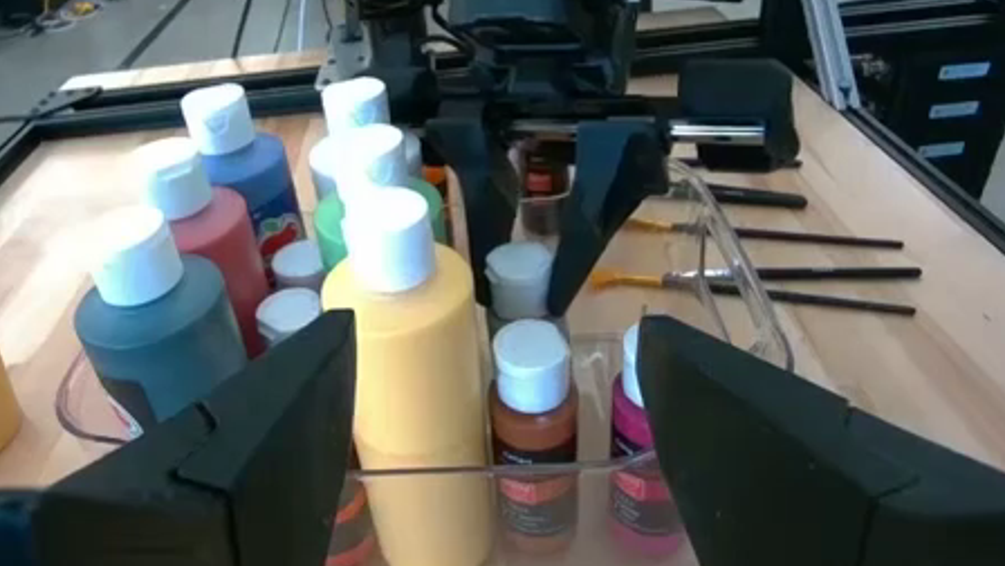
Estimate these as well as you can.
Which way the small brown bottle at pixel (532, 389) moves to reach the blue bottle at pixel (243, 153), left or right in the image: left.
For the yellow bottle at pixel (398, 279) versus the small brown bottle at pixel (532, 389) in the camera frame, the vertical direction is up.
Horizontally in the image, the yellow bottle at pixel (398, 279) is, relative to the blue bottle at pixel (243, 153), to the right.
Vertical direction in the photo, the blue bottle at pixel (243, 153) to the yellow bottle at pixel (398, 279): down.
